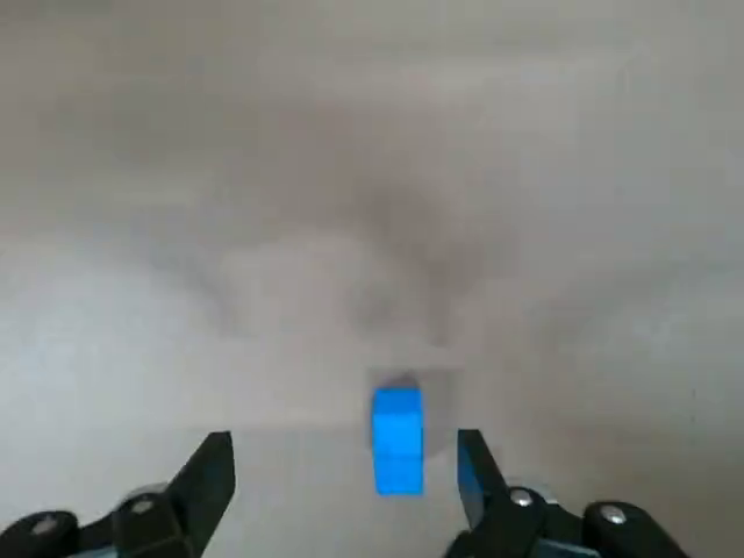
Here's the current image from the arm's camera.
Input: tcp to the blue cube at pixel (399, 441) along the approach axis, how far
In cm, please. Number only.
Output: 1.3
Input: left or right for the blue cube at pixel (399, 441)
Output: right
